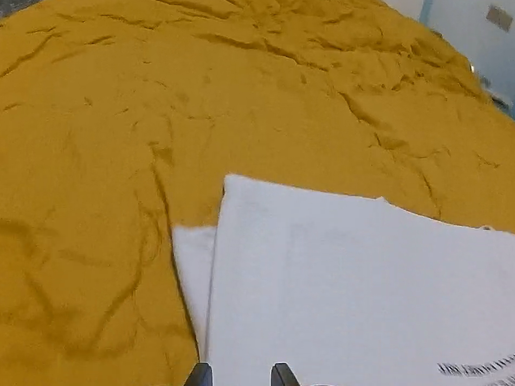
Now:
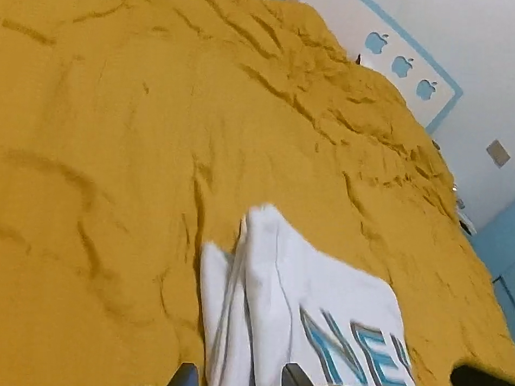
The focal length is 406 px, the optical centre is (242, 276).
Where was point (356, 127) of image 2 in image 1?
[344, 45]
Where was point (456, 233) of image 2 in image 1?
[490, 112]
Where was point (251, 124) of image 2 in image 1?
[219, 86]
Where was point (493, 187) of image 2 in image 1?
[510, 53]
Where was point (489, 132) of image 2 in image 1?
[482, 0]
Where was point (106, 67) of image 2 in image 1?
[41, 101]
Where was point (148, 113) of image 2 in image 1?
[92, 125]
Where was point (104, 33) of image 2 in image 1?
[37, 70]
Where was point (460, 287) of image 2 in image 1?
[512, 164]
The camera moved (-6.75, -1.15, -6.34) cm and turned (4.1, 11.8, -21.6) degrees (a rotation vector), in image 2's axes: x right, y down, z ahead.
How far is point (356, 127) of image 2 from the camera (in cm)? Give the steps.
Match in image 1: (344, 45)
Lens distortion: too large to triangulate
Estimated depth ≈ 121.4 cm
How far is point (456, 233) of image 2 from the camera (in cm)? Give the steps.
Match in image 1: (490, 112)
Lens distortion: too large to triangulate
Estimated depth ≈ 124.7 cm
